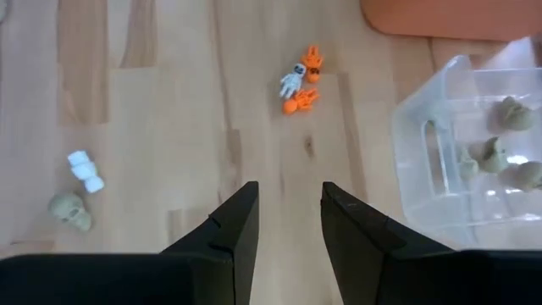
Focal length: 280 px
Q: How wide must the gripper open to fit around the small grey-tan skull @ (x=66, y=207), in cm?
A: ~2.1 cm
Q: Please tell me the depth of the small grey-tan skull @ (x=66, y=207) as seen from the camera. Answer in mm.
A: ~207 mm
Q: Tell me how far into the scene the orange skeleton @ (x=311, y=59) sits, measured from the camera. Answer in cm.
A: ~25.1 cm
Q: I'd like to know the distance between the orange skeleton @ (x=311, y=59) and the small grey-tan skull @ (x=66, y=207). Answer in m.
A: ~0.235 m
